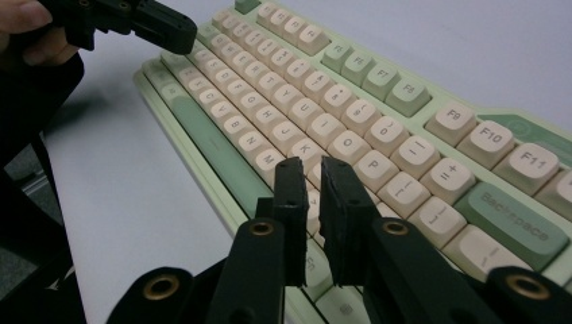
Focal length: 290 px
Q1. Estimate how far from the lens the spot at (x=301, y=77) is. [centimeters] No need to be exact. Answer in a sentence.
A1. Seen from the camera, the spot at (x=301, y=77) lies at a depth of 19 centimetres.

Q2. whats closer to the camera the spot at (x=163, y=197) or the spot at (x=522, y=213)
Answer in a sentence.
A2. Of the two, the spot at (x=163, y=197) and the spot at (x=522, y=213), the one nearest the camera is the spot at (x=522, y=213).

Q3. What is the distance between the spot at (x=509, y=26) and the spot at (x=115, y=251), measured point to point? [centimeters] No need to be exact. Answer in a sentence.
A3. The spot at (x=509, y=26) and the spot at (x=115, y=251) are 33 centimetres apart.

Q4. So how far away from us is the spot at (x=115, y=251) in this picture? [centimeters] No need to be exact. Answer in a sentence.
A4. Seen from the camera, the spot at (x=115, y=251) lies at a depth of 19 centimetres.

